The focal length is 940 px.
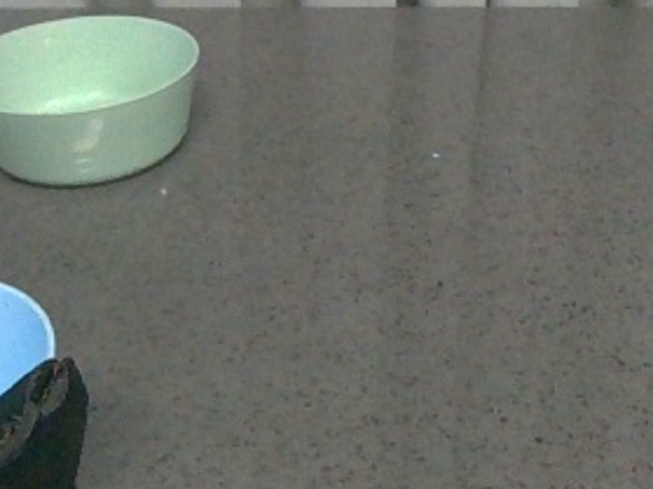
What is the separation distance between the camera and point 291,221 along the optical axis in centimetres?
40.5

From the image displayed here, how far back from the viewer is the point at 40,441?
9.0 cm

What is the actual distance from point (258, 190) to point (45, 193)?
97 millimetres

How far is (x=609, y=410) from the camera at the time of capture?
0.999 feet

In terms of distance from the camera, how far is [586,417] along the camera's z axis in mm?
303

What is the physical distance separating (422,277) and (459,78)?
7.45 inches

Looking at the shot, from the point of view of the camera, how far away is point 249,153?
1.493 ft

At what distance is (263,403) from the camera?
314 millimetres

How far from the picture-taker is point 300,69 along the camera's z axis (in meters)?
0.53

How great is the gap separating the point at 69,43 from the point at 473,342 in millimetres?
288

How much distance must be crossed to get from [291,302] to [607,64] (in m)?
0.28

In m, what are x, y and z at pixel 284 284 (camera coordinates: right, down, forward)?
(-0.016, 0.015, 0.368)

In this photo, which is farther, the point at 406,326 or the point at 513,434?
the point at 406,326

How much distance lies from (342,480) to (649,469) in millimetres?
93

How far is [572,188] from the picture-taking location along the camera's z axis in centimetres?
42.1

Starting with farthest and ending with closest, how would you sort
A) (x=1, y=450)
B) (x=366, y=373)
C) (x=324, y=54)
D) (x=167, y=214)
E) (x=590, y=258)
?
(x=324, y=54) > (x=167, y=214) > (x=590, y=258) > (x=366, y=373) > (x=1, y=450)

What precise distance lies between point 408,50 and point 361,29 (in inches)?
1.68

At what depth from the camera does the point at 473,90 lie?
0.51 metres

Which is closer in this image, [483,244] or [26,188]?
[483,244]

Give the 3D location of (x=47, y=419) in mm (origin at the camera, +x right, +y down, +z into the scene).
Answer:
(-27, 17, 92)

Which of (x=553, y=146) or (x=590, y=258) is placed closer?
(x=590, y=258)

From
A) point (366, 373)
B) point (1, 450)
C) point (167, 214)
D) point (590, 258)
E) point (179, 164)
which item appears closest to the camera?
point (1, 450)

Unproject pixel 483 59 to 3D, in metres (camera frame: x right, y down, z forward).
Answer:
(0.092, -0.109, 0.539)
